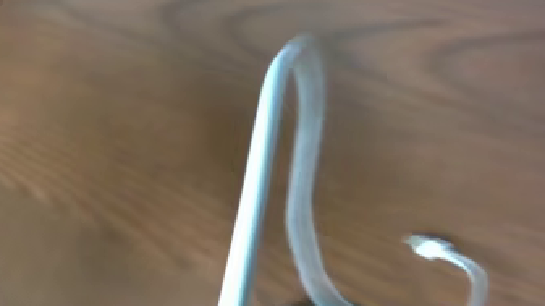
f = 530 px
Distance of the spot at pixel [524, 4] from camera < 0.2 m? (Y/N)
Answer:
N
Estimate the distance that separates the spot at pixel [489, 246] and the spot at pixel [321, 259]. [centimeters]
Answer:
12 cm
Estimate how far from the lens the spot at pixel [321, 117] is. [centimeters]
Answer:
48 cm
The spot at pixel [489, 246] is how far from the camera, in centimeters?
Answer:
40 cm
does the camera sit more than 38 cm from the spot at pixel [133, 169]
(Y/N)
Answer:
Y
